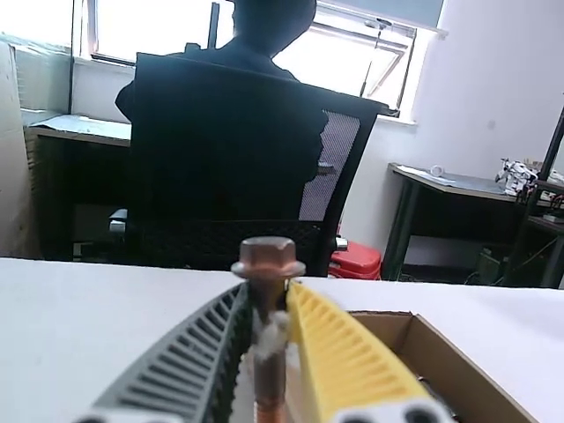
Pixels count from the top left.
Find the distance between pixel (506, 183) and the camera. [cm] 174.0 cm
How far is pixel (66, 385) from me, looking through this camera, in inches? 10.4 in
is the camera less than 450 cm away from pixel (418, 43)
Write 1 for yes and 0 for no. 1
